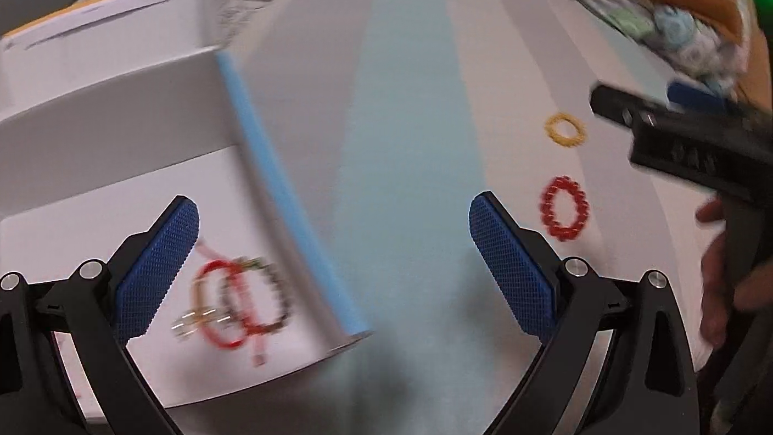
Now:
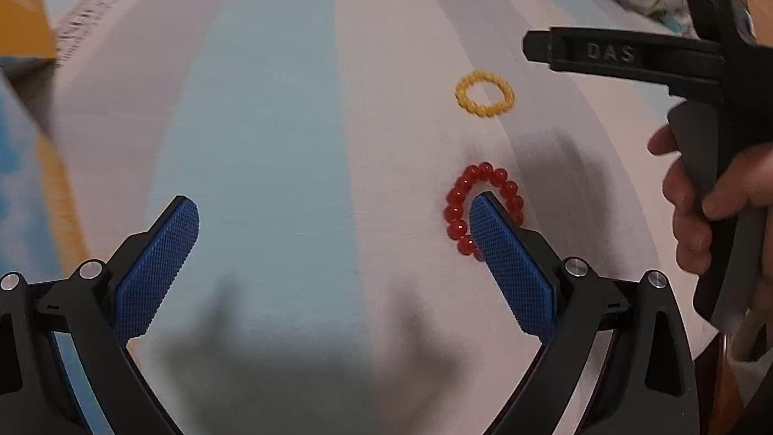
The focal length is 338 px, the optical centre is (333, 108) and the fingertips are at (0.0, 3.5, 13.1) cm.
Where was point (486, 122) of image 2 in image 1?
[566, 150]
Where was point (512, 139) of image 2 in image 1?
[583, 166]
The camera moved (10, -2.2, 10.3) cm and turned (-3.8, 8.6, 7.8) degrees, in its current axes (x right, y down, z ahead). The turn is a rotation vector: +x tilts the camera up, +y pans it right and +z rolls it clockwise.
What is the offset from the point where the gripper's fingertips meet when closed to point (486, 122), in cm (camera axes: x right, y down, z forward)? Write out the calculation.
Same point in image 1: (566, 150)
Lens distortion: too large to triangulate
Depth ≈ 29.2 cm
Right of the camera ≈ 14.3 cm
Down from the camera ≈ 1.3 cm
From the fingertips = (right, down, depth) − fingertips = (14.3, 1.3, 29.2) − (0.0, 3.5, 13.1) = (14.3, -2.2, 16.1) cm
Would the fingertips close on that exact spot? no
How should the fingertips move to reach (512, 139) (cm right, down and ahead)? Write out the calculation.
Same point in image 1: (583, 166)
Lens distortion: large, but it mostly cancels out here
Without the rotation = (583, 166) rotated by (3.8, -8.6, -7.8) degrees = (514, 111)
Shift in y = 111 − 139 = -28 px
Pixels from centre = 111 − 108 = 3 px
Depth = (focal length × move down − pixels from centre × move ahead) ÷ shift = (338 × (-2.2) − 3 × 10.3) ÷ (-28) = (-743.6 − 30.9) ÷ (-28) = -774.5 ÷ (-28) = 27.7 cm
Right of the camera ≈ 16.4 cm
Down from the camera ≈ 2.9 cm
From the fingertips = (right, down, depth) − fingertips = (16.4, 2.9, 27.7) − (0.0, 3.5, 13.1) = (16.4, -0.6, 14.6) cm
Would the fingertips close on that exact spot? no
